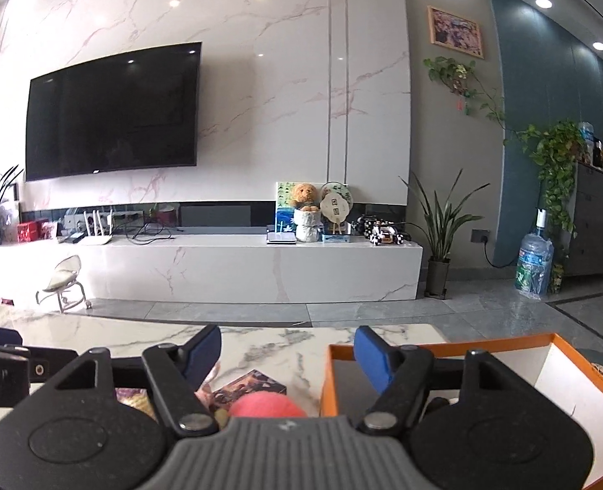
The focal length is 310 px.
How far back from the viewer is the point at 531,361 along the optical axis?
0.928ft

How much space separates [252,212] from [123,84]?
105.0 cm

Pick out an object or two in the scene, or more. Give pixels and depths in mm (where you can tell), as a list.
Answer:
- box [442,348]: 277 mm
- dark card pack [253,387]
- pink ball [270,406]: 247 mm

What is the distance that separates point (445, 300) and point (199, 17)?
215.5 centimetres

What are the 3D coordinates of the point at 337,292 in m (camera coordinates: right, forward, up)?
(0.182, 1.585, -0.239)

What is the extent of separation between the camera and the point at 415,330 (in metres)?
0.530

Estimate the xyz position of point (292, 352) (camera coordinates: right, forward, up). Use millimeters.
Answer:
(-13, 461, -163)

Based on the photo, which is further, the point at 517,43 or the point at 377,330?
the point at 517,43

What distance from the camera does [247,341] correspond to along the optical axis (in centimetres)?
48.3

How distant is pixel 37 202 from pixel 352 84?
83.61 inches

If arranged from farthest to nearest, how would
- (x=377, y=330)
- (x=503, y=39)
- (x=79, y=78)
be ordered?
(x=503, y=39) > (x=79, y=78) > (x=377, y=330)

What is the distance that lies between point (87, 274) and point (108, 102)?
0.955 m

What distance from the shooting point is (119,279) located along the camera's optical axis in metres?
1.452

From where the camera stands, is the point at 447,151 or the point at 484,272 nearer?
the point at 447,151

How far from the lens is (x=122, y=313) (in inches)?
53.21

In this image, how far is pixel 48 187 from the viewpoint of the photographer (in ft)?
4.983

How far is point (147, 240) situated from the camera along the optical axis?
1.530 metres

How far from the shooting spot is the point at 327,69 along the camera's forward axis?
155.7 centimetres
